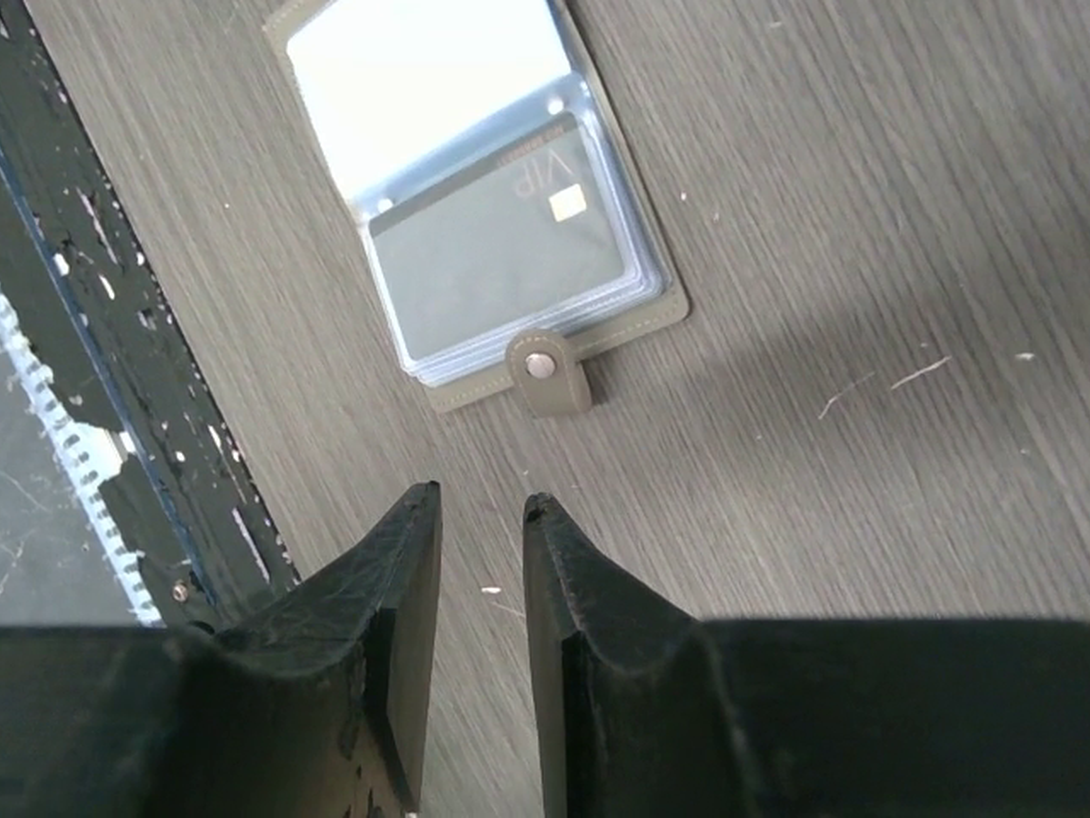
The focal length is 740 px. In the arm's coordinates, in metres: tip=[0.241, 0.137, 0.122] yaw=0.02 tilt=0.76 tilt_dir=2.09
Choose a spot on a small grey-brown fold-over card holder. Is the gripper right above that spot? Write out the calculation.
Small grey-brown fold-over card holder: at (450, 86)
Going straight down, the gripper lands at: (622, 401)
Error right in the picture: about -0.056 m
Error up in the picture: about 0.102 m
Picture right, in the arm's axes = (cos(yaw), sin(yaw)) = (cos(0.02), sin(0.02)) = (1.000, 0.020)
Picture up, in the arm's axes = (-sin(yaw), cos(yaw)) = (-0.020, 1.000)
Move = error right * picture right + error up * picture up = -0.056 * (1.000, 0.020) + 0.102 * (-0.020, 1.000) = (-0.058, 0.101) m
Target = tip + move = (0.241, 0.137) + (-0.058, 0.101) = (0.183, 0.238) m
Distance to move = sqrt((-0.058)^2 + 0.101^2) = 0.116 m
Lined up (within 0.02 m)? 0.116 >= 0.02, so no
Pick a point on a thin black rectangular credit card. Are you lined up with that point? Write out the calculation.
Thin black rectangular credit card: at (494, 246)
Going straight down, the gripper lands at: (622, 401)
Error right in the picture: about -0.040 m
Error up in the picture: about 0.052 m
Picture right, in the arm's axes = (cos(yaw), sin(yaw)) = (cos(0.02), sin(0.02)) = (1.000, 0.020)
Picture up, in the arm's axes = (-sin(yaw), cos(yaw)) = (-0.020, 1.000)
Move = error right * picture right + error up * picture up = -0.040 * (1.000, 0.020) + 0.052 * (-0.020, 1.000) = (-0.041, 0.051) m
Target = tip + move = (0.241, 0.137) + (-0.041, 0.051) = (0.200, 0.188) m
Distance to move = sqrt((-0.041)^2 + 0.051^2) = 0.065 m
Lined up (within 0.02 m)? 0.065 >= 0.02, so no
